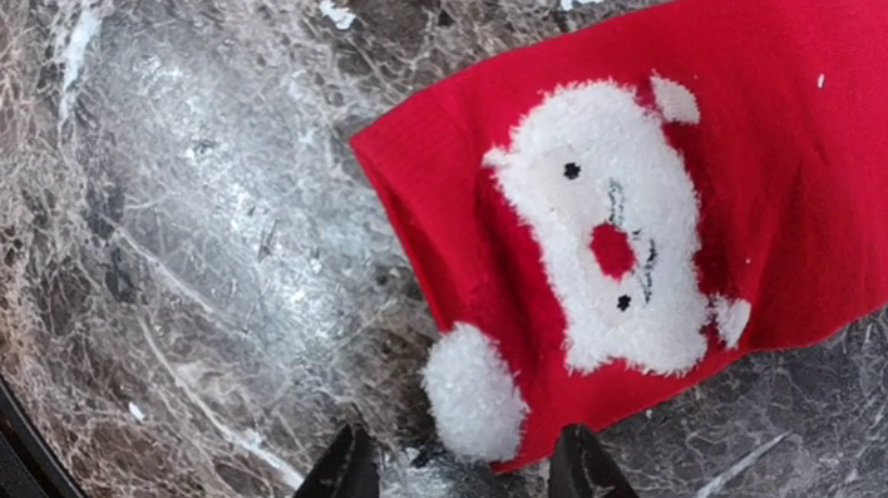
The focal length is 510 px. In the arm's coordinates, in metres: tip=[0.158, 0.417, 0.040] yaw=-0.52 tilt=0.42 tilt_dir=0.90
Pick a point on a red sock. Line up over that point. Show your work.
Red sock: pixel (665, 191)
Spot straight below the gripper: (466, 437)
Gap right in the image: about 0.039 m
Gap up in the image: about 0.041 m
Image right, in the arm's axes = (cos(yaw), sin(yaw)) = (cos(-0.52), sin(-0.52)) = (0.868, -0.497)
Image up, in the arm's axes = (-sin(yaw), cos(yaw)) = (0.497, 0.868)
Move = gap right * image right + gap up * image up = 0.039 * (0.868, -0.497) + 0.041 * (0.497, 0.868) = (0.054, 0.016) m
Target = tip + move = (0.158, 0.417) + (0.054, 0.016) = (0.212, 0.433) m
Distance to move = sqrt(0.054^2 + 0.016^2) = 0.056 m
Already lined up (within 0.02 m)? 0.056 >= 0.02, so no
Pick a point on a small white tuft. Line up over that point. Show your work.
Small white tuft: pixel (481, 409)
Spot straight below the gripper: (466, 437)
Gap right in the image: about 0.002 m
Gap up in the image: about 0.005 m
Image right, in the arm's axes = (cos(yaw), sin(yaw)) = (cos(-0.52), sin(-0.52)) = (0.868, -0.497)
Image up, in the arm's axes = (-sin(yaw), cos(yaw)) = (0.497, 0.868)
Move = gap right * image right + gap up * image up = 0.002 * (0.868, -0.497) + 0.005 * (0.497, 0.868) = (0.004, 0.003) m
Target = tip + move = (0.158, 0.417) + (0.004, 0.003) = (0.162, 0.420) m
Distance to move = sqrt(0.004^2 + 0.003^2) = 0.005 m
Already lined up (within 0.02 m)? 0.005 < 0.02, so yes
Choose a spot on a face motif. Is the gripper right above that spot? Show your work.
Face motif: pixel (589, 171)
Spot straight below the gripper: (466, 437)
Gap right in the image: about 0.024 m
Gap up in the image: about 0.044 m
Image right, in the arm's axes = (cos(yaw), sin(yaw)) = (cos(-0.52), sin(-0.52)) = (0.868, -0.497)
Image up, in the arm's axes = (-sin(yaw), cos(yaw)) = (0.497, 0.868)
Move = gap right * image right + gap up * image up = 0.024 * (0.868, -0.497) + 0.044 * (0.497, 0.868) = (0.043, 0.026) m
Target = tip + move = (0.158, 0.417) + (0.043, 0.026) = (0.201, 0.443) m
Distance to move = sqrt(0.043^2 + 0.026^2) = 0.050 m
Lined up (within 0.02 m)? 0.050 >= 0.02, so no
